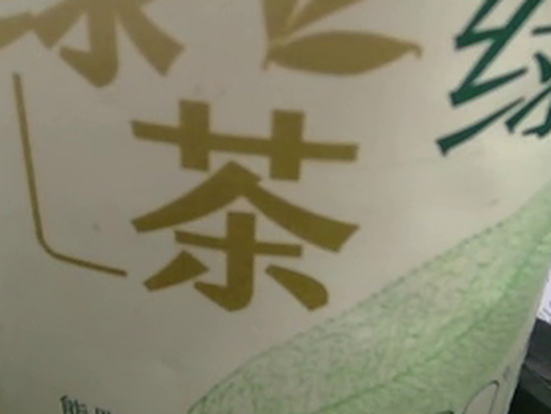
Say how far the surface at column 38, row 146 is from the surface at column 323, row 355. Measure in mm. Roughly 30 mm.
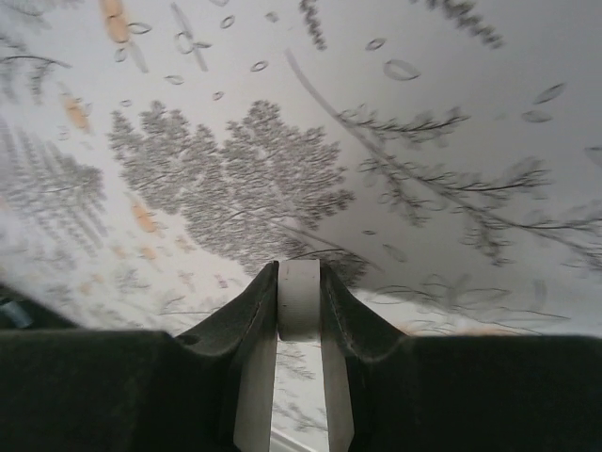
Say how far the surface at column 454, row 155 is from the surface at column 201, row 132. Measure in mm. Roughly 91 mm.
